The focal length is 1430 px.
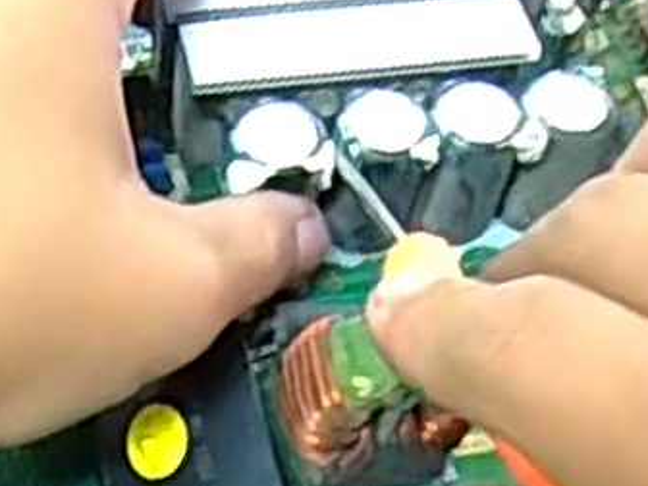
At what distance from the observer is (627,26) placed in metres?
0.34

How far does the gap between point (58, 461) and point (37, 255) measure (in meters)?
0.07

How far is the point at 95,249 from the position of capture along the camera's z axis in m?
0.20

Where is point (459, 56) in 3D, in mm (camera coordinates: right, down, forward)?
(26, -37, 290)

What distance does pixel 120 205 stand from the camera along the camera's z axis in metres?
0.21

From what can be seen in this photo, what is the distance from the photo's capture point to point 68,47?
0.685ft

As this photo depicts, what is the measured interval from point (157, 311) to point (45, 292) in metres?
0.02

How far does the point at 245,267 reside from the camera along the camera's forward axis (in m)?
0.23

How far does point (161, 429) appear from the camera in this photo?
247mm

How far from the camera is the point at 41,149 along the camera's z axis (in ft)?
0.66

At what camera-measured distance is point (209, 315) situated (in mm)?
217

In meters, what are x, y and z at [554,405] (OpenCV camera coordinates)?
(0.025, 0.018, 0.162)

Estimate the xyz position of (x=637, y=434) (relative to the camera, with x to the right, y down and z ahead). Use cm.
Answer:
(3.1, 1.9, 15.3)

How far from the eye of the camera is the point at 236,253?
22.7cm
